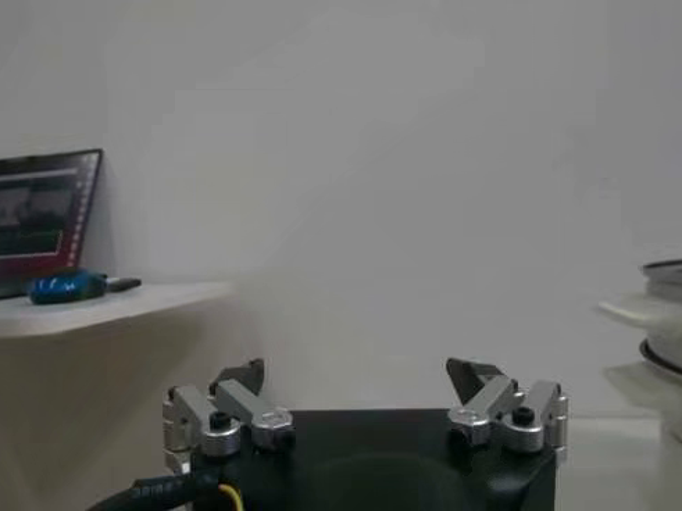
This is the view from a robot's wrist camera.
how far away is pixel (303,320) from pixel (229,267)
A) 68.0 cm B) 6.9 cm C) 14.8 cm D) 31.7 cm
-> C) 14.8 cm
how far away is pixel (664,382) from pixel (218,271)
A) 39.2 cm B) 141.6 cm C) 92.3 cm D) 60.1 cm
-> D) 60.1 cm
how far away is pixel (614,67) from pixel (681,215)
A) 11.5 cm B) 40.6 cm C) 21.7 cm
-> C) 21.7 cm
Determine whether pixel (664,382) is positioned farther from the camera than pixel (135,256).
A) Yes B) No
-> B) No
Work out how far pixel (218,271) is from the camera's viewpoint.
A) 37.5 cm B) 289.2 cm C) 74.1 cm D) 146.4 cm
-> C) 74.1 cm
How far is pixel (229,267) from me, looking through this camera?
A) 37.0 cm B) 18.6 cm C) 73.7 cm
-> C) 73.7 cm
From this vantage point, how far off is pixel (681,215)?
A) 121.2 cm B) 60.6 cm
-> B) 60.6 cm
